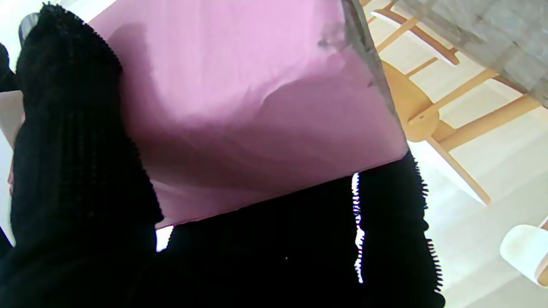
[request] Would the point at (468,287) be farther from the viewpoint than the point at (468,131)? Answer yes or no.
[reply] no
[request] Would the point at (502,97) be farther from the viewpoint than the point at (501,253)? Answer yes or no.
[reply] yes
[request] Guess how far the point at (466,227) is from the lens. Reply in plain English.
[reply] I'd say 0.371 m.
